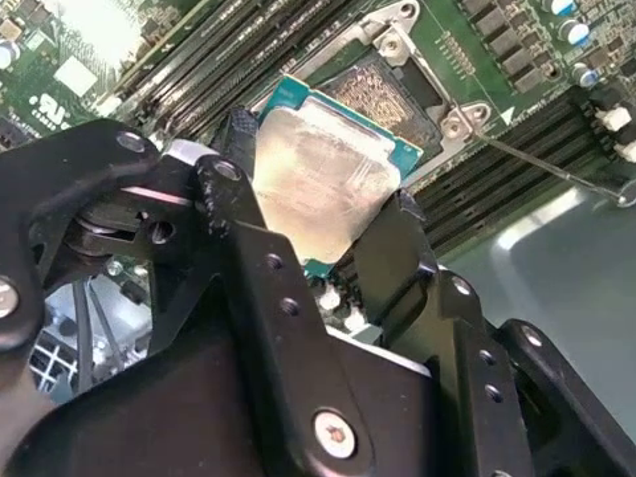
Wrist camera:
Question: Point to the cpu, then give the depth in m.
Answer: 323,178, 0.143 m

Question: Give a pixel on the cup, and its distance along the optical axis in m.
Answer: I don't see the cup anywhere in the frame.

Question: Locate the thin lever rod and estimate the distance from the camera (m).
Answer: 535,159, 0.238 m

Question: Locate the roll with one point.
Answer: I can't spot any roll.

